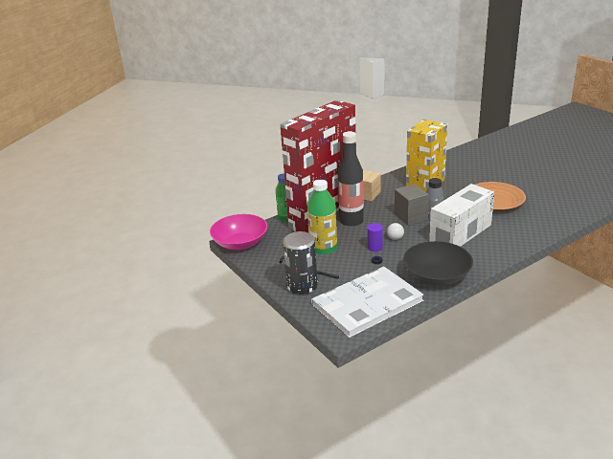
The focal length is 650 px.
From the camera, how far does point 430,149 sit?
166.2 cm

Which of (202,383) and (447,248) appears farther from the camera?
(202,383)

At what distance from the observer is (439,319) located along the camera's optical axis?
225.8cm

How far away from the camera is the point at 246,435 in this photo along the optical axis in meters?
1.872

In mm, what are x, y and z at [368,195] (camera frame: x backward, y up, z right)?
(-1702, 88, 161)

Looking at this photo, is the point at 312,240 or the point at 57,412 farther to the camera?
the point at 57,412

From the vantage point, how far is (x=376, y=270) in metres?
1.412

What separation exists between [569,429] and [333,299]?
3.059 ft

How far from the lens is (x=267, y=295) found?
54.83 inches

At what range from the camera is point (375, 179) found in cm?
169.8

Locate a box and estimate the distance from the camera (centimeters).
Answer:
(313, 156), 150.1 centimeters

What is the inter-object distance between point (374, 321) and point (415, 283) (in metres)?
0.161

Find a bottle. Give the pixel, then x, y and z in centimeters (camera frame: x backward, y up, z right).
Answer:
(351,184), at (-154.5, 10.7, 10.5)

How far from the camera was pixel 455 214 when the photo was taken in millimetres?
1445

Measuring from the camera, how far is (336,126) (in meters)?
1.524

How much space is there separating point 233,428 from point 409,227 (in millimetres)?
807

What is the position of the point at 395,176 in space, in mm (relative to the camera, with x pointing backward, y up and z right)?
(-1821, 148, 247)

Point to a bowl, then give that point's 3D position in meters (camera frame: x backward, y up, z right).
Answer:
(238, 230), at (-1.603, -0.004, -0.165)

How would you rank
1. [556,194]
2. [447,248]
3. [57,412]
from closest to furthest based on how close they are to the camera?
[447,248], [556,194], [57,412]

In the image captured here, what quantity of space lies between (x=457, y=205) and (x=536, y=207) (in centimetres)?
27.5
